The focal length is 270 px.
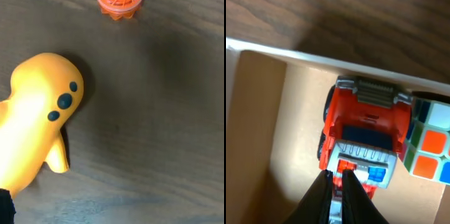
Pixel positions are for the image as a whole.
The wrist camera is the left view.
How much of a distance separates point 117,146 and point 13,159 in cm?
9.9

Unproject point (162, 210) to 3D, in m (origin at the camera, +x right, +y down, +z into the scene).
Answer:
(0.049, 0.096, 0.261)

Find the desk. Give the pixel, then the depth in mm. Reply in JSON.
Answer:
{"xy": [203, 82], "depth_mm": 286}

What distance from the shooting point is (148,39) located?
0.30m

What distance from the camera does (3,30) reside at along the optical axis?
305 millimetres

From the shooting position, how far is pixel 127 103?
0.933ft

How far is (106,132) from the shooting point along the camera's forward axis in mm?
279

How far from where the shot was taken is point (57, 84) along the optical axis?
0.23 m

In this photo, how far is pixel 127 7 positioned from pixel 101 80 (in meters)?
0.08

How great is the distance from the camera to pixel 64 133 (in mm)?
280

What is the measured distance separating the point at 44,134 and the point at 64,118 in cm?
2.1

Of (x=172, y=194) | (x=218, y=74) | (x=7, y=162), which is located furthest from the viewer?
(x=218, y=74)

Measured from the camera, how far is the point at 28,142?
0.23 metres

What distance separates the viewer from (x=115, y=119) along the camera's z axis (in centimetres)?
28.1

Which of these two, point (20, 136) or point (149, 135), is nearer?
point (20, 136)

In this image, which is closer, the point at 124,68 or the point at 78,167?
the point at 78,167

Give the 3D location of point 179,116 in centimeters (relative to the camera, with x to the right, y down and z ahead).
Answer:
(7.2, 0.5, 28.0)
